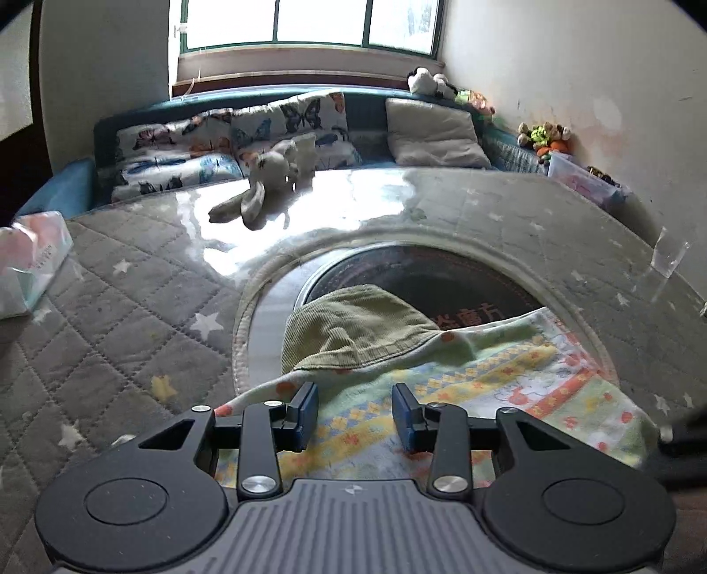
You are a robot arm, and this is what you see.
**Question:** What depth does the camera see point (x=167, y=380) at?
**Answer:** about 17.5 centimetres

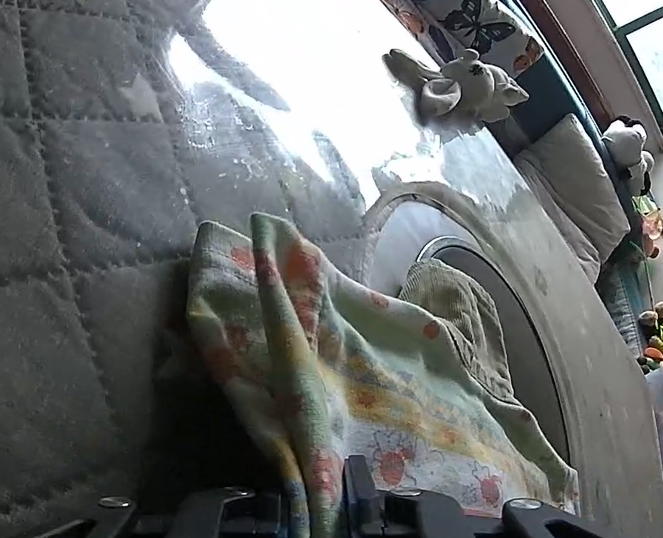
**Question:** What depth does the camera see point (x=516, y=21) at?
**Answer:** about 150.2 centimetres

